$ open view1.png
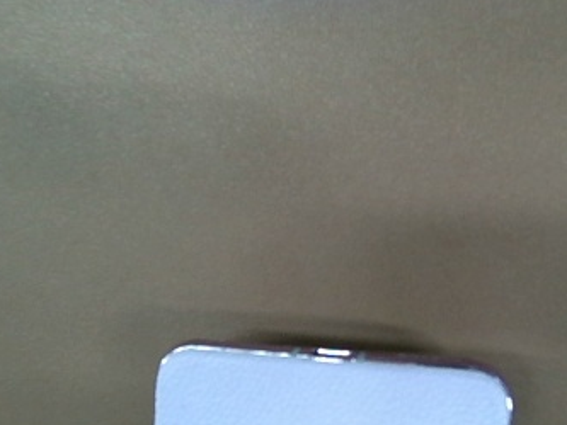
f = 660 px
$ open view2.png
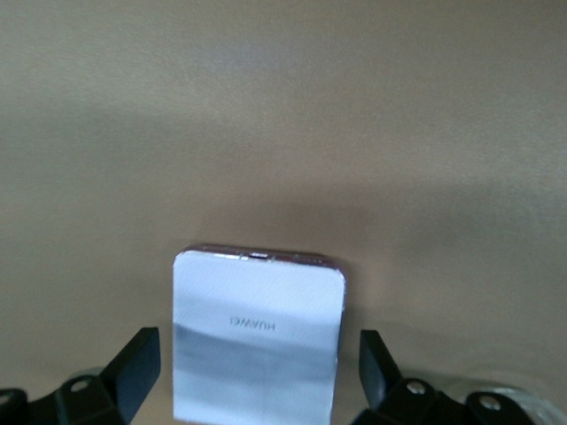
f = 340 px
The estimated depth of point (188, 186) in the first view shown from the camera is 16.6 cm.
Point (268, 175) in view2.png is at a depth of 15.0 cm.
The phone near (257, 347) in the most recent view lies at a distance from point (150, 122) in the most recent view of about 10.9 cm.
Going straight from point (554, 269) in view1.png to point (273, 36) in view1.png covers 8.5 cm.
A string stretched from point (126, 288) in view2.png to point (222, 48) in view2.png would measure 11.9 cm.
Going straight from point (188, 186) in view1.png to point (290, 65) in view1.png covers 3.8 cm.
